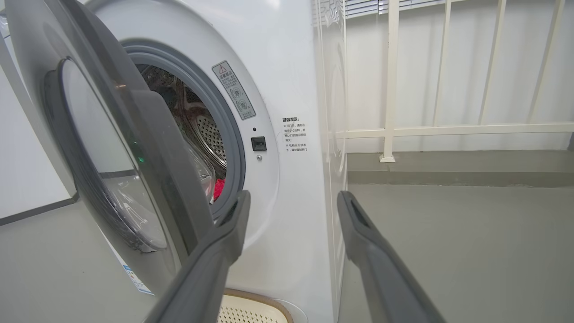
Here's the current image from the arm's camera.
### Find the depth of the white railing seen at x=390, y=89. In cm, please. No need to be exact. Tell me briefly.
The z-distance from the camera to the white railing seen at x=390, y=89 is 106 cm.

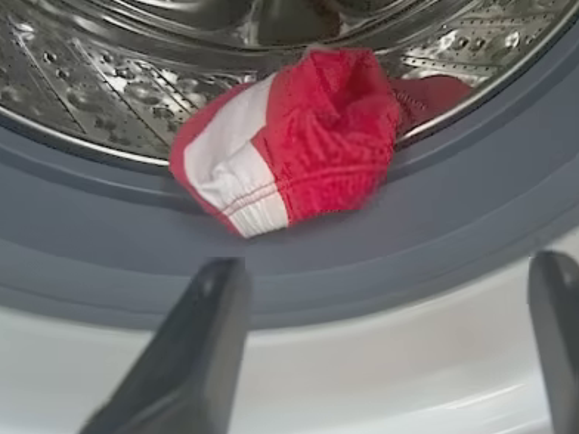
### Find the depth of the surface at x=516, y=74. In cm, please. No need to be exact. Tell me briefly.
The z-distance from the camera to the surface at x=516, y=74 is 28 cm.

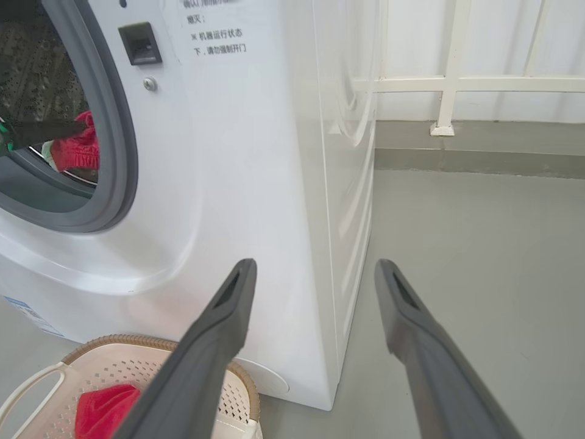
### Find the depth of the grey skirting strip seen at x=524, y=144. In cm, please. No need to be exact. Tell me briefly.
The z-distance from the camera to the grey skirting strip seen at x=524, y=144 is 90 cm.

